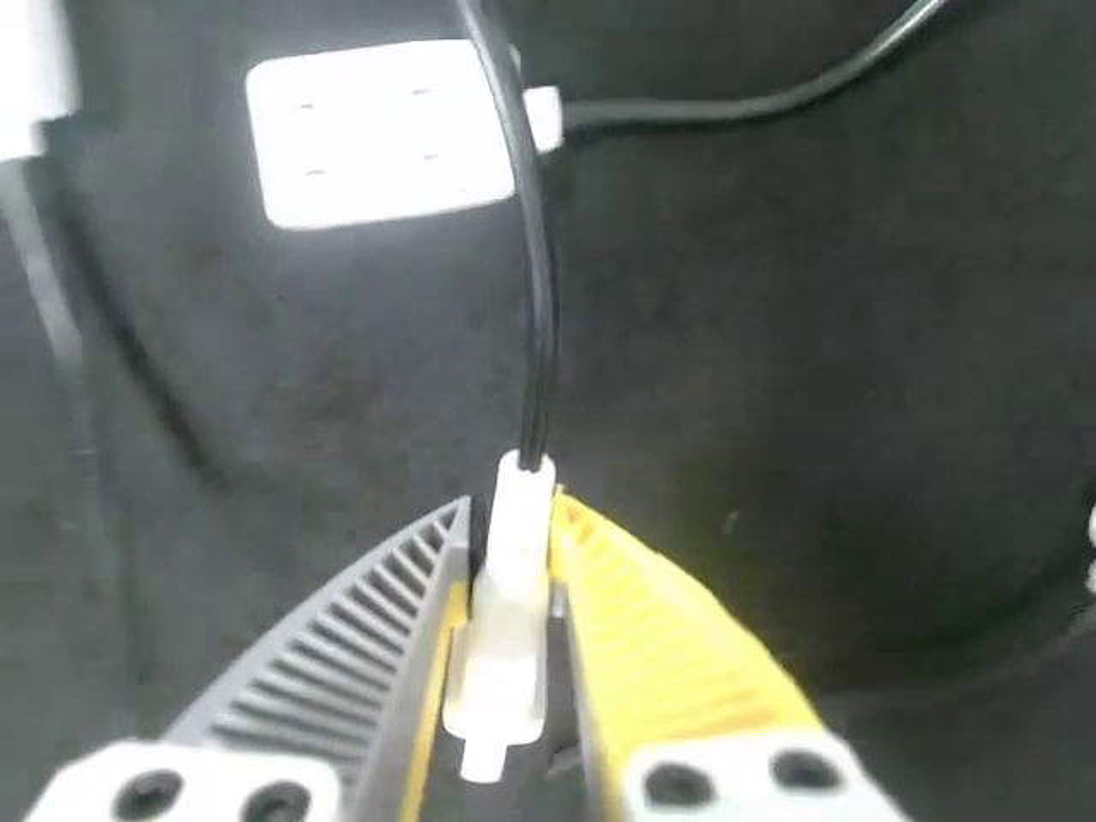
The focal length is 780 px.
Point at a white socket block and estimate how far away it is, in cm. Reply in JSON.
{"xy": [382, 131], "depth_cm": 14.9}
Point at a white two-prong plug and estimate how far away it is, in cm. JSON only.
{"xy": [502, 600], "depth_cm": 12.6}
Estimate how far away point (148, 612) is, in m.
0.19
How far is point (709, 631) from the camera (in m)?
0.10
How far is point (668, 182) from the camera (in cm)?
16.5
